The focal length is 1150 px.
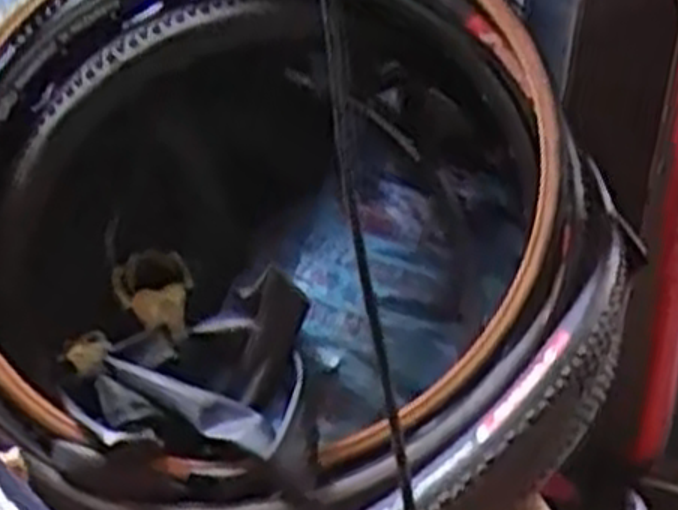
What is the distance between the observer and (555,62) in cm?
130.3

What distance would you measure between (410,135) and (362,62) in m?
0.094

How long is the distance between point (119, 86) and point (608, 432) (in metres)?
0.728

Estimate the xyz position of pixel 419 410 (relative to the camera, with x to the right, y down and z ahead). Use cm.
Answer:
(7.5, 14.6, 107.7)

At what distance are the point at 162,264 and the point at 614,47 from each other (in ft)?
1.794

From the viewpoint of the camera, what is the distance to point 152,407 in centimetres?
113.5

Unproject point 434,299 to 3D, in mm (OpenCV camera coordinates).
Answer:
(100, 46, 1205)

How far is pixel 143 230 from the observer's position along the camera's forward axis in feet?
4.615

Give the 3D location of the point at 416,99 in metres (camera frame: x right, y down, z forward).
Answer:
(0.084, -0.167, 1.251)

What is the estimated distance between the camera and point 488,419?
1063mm

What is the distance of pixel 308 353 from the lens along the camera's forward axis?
1181mm

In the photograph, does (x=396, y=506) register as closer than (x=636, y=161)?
Yes

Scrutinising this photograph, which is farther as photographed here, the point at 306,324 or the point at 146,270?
the point at 146,270

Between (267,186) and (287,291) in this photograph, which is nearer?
(287,291)

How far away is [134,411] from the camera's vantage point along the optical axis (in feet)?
3.665

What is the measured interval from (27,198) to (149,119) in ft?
0.596

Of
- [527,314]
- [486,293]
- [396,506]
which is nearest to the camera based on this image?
[396,506]

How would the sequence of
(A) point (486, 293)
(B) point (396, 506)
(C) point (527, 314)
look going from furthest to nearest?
(A) point (486, 293)
(C) point (527, 314)
(B) point (396, 506)

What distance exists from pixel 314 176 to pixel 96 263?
29.1 cm

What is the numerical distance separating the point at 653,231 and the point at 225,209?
49.8 cm

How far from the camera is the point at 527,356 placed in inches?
44.15

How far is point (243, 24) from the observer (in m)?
1.273

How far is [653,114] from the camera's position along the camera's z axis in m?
1.170
